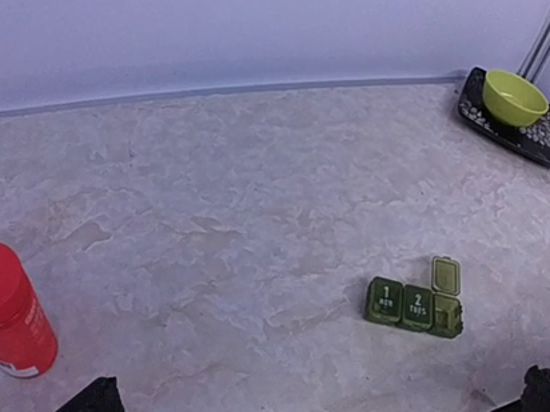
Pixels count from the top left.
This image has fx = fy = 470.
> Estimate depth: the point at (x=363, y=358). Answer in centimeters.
37.7cm from the camera.
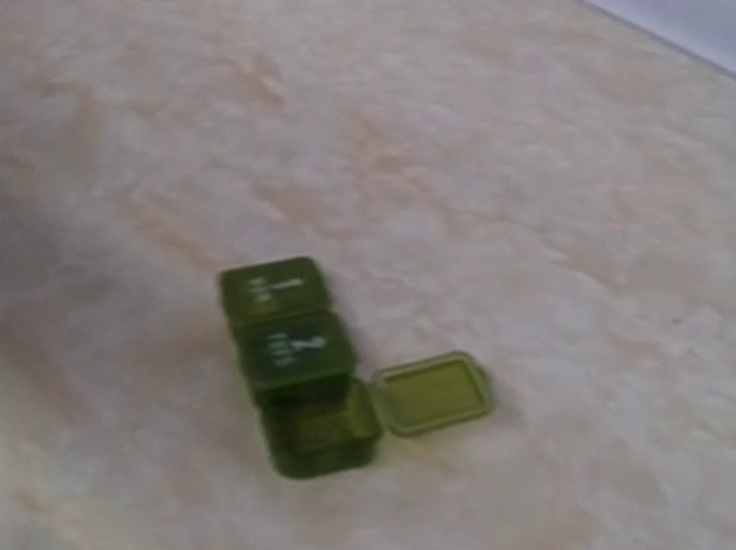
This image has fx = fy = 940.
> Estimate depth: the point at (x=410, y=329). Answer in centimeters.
38.7cm from the camera.
